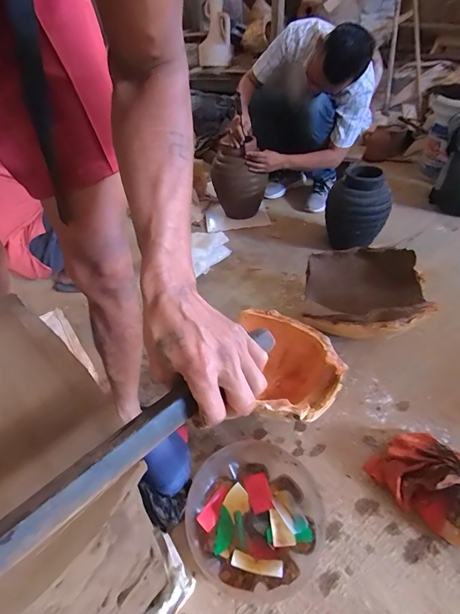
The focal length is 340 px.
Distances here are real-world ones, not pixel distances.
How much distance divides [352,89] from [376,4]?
108.8cm

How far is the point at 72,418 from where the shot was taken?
0.374m

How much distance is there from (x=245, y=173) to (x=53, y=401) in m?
1.302

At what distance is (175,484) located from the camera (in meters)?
0.715

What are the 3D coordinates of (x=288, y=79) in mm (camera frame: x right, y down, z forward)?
(240, -932, 1379)

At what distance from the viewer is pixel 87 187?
448mm

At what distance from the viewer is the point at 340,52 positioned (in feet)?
3.526

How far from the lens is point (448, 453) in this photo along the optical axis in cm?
65.6

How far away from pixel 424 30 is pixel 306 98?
1.089 meters

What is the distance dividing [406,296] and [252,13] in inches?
87.62

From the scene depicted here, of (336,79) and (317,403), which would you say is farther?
(336,79)

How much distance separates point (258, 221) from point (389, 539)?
1.342 meters

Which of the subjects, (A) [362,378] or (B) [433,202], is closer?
(A) [362,378]

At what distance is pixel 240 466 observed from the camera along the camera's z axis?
2.417 ft

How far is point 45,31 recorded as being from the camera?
35.8 cm

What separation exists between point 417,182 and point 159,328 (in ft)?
6.726

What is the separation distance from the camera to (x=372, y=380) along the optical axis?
2.999 feet

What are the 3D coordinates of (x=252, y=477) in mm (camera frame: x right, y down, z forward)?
(49, 363, 720)

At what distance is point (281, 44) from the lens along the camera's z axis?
1.276 m

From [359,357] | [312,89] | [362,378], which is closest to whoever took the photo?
[362,378]

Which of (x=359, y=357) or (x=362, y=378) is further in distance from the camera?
(x=359, y=357)

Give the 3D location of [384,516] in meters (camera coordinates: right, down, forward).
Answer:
(0.309, 0.417, 0.672)

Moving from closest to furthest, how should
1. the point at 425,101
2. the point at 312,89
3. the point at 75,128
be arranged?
the point at 75,128 → the point at 312,89 → the point at 425,101
